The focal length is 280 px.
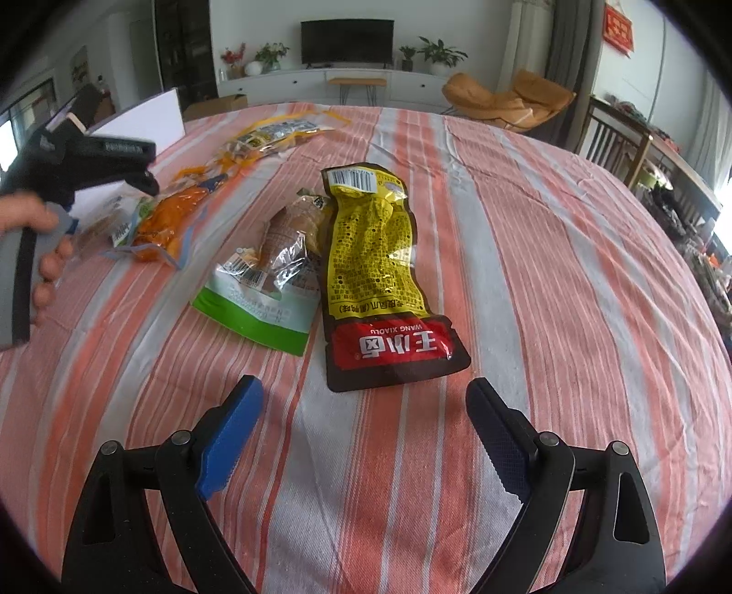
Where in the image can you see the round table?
(572, 274)

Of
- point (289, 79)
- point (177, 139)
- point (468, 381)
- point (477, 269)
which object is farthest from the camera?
point (289, 79)

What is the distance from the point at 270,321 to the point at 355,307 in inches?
1.57

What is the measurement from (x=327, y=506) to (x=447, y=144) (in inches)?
13.58

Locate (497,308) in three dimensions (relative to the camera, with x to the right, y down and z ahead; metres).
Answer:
(0.071, 0.003, 0.138)

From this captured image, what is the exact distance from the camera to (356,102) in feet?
6.821

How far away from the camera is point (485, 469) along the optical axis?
0.291 ft

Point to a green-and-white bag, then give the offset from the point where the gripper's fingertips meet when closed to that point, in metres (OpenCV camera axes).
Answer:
(270, 283), offset (-0.046, -0.046, 0.002)

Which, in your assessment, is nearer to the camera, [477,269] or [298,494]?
[298,494]

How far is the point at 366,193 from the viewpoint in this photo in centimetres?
15.1

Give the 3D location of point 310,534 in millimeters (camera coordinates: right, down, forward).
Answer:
(-18, 81, 73)

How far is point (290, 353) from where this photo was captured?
0.119 m

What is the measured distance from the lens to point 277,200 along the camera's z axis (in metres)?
0.194

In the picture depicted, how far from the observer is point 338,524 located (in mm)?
77

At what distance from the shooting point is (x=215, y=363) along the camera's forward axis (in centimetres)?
11.3

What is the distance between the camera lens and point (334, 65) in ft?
6.594

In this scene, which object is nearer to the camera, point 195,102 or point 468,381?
point 468,381

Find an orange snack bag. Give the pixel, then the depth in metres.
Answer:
[169,224], 0.160 metres

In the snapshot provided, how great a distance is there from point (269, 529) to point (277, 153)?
0.299 meters

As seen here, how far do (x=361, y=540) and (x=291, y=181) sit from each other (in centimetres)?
23.8

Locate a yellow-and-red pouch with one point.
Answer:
[375,256]
